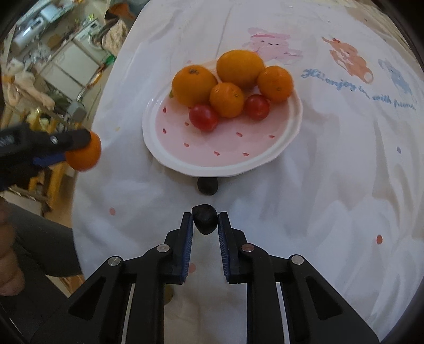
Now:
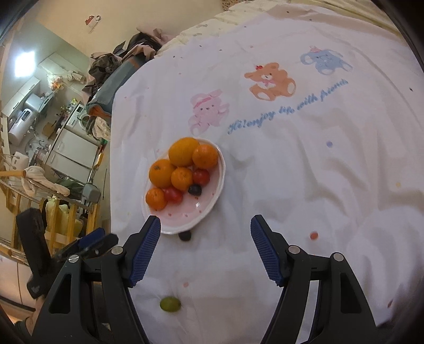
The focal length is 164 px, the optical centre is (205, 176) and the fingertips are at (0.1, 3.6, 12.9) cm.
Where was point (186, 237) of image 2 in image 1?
[210, 189]
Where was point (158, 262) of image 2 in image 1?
[147, 214]
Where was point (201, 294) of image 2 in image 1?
[214, 289]
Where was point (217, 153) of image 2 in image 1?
[291, 87]
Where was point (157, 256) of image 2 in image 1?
[147, 204]
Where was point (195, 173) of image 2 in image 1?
[251, 99]
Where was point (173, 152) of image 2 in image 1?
[228, 60]
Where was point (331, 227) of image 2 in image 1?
[391, 237]
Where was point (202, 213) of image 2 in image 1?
[251, 159]
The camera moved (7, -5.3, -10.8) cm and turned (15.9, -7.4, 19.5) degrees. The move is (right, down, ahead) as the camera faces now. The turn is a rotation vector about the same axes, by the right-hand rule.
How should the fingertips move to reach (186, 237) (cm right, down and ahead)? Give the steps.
Same point in image 1: (210, 189)
Lens distortion: small
With the camera's turn undone = (210, 189) rotated by (-15.9, 7.4, -19.5) degrees = (245, 230)
Disparity in x = 245 − 186 = 59 px
Pixels from centre = 245 − 205 = 40 px
Depth = (focal length × move right − pixels from centre × move ahead) ÷ disparity = (164 × 7 − 40 × (-10.8)) ÷ 59 = (1148 − (-432)) ÷ 59 = 1580 ÷ 59 = 26.8 cm
Right of the camera ≈ -3.3 cm
Down from the camera ≈ 10.7 cm
From the fingertips = (right, down, depth) − fingertips = (-3.3, 10.7, 26.8) − (0.1, 3.6, 12.9) = (-3.4, 7.1, 13.9) cm
Between the fingers? no
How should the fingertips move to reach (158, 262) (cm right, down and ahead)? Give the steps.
Same point in image 1: (147, 214)
Lens distortion: too large to triangulate
Depth ≈ 26.9 cm
Right of the camera ≈ -9.0 cm
Down from the camera ≈ 16.3 cm
From the fingertips = (right, down, depth) − fingertips = (-9.0, 16.3, 26.9) − (0.1, 3.6, 12.9) = (-9.1, 12.7, 14.0) cm
Between the fingers? no
